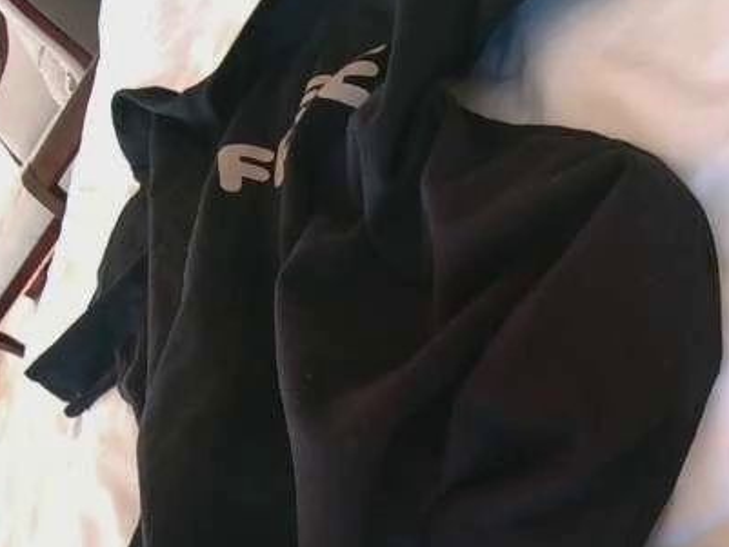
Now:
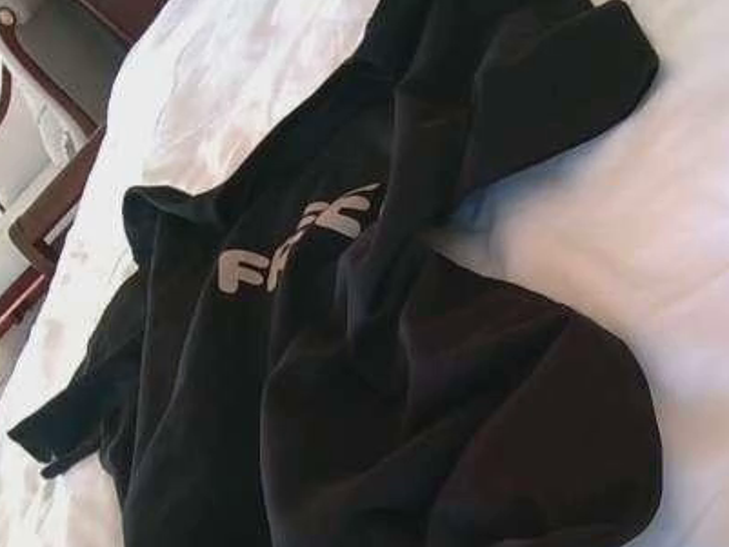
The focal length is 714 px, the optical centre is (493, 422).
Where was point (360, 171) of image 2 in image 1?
[366, 35]
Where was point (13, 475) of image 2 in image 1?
[43, 418]
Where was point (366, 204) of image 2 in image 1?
[374, 69]
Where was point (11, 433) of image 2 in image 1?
[29, 372]
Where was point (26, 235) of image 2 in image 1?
[39, 180]
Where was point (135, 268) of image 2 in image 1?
[136, 186]
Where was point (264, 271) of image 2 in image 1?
[270, 165]
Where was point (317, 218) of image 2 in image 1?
[319, 92]
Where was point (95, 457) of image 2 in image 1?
[115, 388]
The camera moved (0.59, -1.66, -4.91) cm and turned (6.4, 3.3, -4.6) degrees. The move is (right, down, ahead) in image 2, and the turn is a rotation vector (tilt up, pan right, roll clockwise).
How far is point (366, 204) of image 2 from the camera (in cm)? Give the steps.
Same point in image 1: (374, 69)
Lens distortion: small
Corrected for the turn = (374, 69) rotated by (-6.4, -3.3, 4.6) degrees = (363, 151)
Disparity in y = 151 - 204 = -53 px
Pixels from centre = 151 - 422 = -271 px
Depth = (focal length * move down - pixels from centre * move ahead) / disparity = (714 * (-1.66) - (-271) * (-4.91)) / (-53) = (-1185.24 - 1330.61) / (-53) = -2515.85 / (-53) = 47.5 cm
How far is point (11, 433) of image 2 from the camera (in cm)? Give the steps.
Same point in image 1: (29, 372)
Lens distortion: small
Corrected for the turn = (29, 372) rotated by (-6.4, -3.3, 4.6) degrees = (-27, 411)
Disparity in x = -27 - 11 = -38 px
Pixels from centre = -27 - 493 = -520 px
Depth = (focal length * move right - pixels from centre * move ahead) / disparity = (714 * 0.59 - (-520) * (-4.91)) / (-38) = (421.26 - 2553.2) / (-38) = -2131.94 / (-38) = 56.1 cm
